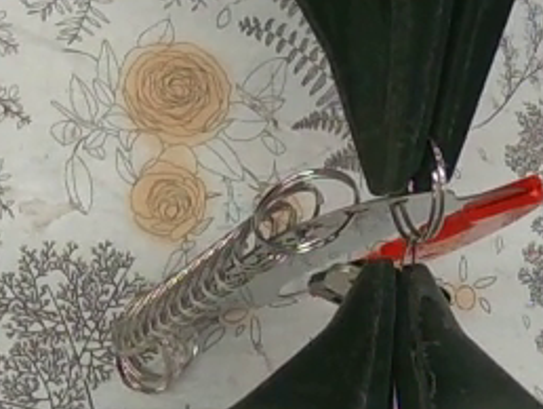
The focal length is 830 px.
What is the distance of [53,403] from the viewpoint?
27.3 cm

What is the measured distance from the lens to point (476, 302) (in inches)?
12.44

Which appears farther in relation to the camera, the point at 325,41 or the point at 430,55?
the point at 325,41

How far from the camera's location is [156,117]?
0.994ft

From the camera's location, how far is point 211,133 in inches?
12.07

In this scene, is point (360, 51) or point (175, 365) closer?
point (360, 51)

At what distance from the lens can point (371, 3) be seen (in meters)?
0.135

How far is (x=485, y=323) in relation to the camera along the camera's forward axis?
1.033 ft

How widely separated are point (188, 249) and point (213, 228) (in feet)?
0.038

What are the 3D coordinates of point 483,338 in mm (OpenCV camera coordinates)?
(82, 52, 313)

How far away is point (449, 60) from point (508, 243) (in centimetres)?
20.6

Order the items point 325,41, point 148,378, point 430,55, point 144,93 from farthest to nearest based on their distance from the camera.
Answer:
1. point 144,93
2. point 148,378
3. point 325,41
4. point 430,55

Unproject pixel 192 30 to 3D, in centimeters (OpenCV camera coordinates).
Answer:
(-2.9, -6.5, 31.4)

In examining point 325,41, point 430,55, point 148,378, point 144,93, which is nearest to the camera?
point 430,55

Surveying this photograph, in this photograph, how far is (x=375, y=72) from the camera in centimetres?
14.0

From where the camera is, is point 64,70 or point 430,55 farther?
point 64,70

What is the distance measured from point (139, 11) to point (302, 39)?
61mm

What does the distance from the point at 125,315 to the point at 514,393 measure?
20.9 centimetres

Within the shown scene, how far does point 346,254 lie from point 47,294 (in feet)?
0.482

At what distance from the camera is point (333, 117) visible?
1.048 ft

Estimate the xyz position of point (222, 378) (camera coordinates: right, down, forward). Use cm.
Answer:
(-1.6, 5.9, 28.7)

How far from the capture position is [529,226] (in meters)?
0.330

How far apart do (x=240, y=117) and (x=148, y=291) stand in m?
0.074
